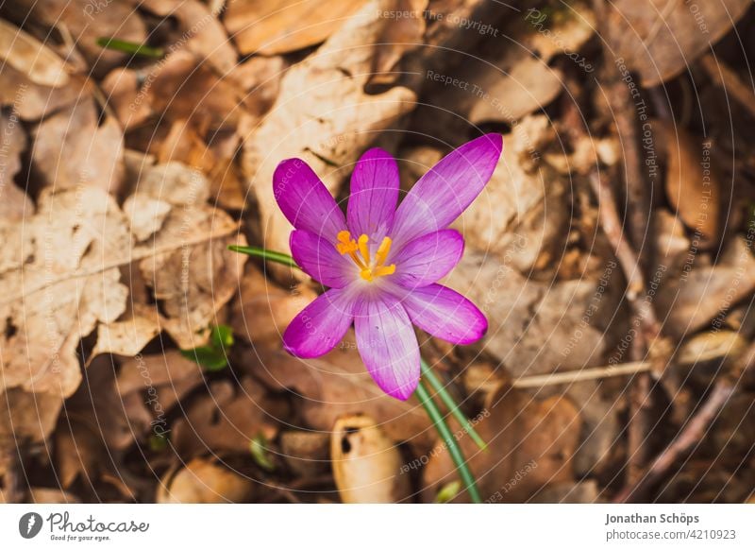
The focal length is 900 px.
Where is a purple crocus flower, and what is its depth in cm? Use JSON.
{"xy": [384, 259], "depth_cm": 21.5}
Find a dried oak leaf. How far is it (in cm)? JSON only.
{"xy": [176, 263], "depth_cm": 23.4}
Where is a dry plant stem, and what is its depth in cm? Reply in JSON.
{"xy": [638, 319], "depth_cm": 24.9}
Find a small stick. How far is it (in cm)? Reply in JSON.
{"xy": [582, 374], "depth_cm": 24.7}
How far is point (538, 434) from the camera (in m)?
0.24
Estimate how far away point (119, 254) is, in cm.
23.2
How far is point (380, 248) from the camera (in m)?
0.22
